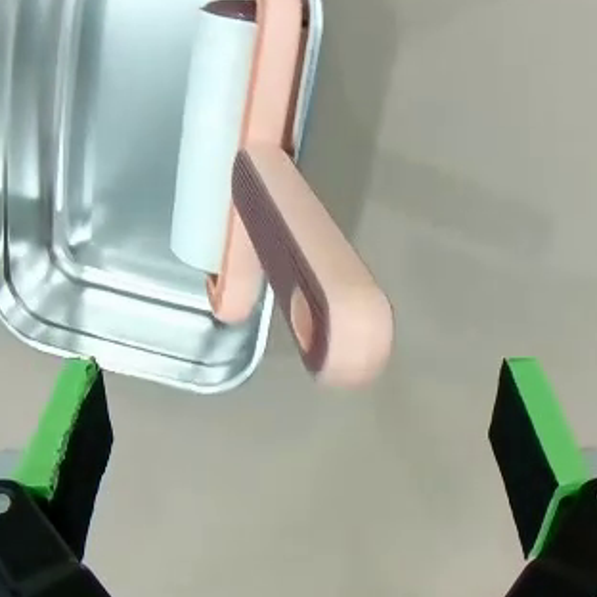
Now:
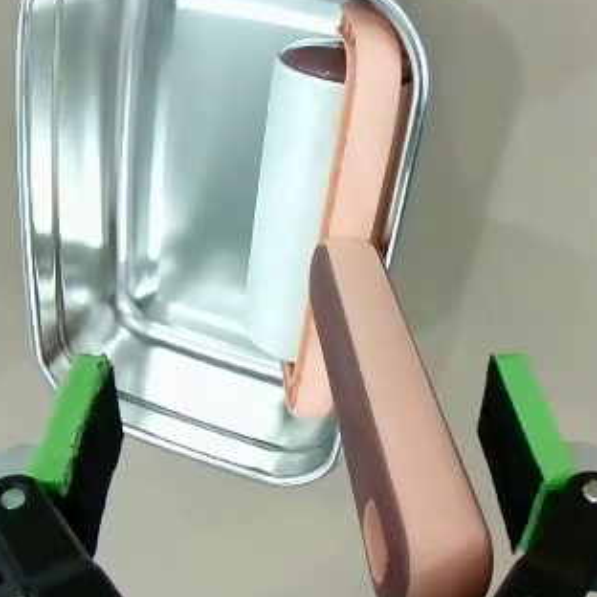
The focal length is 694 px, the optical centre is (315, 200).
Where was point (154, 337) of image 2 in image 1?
[86, 280]
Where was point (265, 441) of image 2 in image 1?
[191, 359]
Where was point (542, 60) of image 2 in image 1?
[417, 13]
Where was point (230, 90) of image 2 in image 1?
[156, 50]
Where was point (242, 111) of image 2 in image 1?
[166, 68]
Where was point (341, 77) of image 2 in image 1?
[253, 17]
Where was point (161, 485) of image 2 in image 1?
hidden
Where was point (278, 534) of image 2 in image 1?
[206, 478]
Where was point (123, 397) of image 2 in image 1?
[62, 329]
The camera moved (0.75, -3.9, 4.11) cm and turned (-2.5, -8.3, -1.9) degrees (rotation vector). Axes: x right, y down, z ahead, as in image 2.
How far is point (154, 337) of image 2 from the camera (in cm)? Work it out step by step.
Same point in image 1: (86, 280)
Lens distortion: too large to triangulate
Depth by eye ≈ 29.9 cm
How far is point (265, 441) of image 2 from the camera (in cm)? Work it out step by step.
Same point in image 1: (191, 359)
Lens distortion: too large to triangulate
Depth by eye ≈ 25.9 cm
